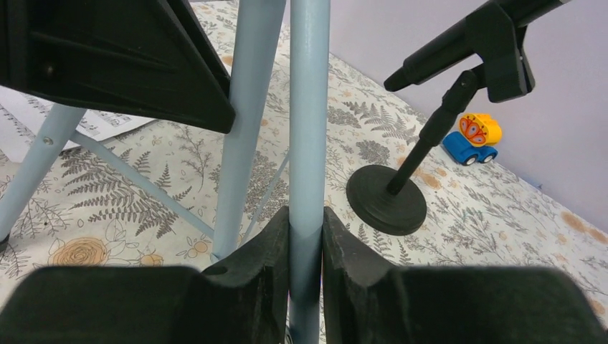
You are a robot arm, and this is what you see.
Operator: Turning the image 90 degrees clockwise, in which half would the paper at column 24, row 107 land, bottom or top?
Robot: top
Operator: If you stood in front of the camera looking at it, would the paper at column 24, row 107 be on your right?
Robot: yes
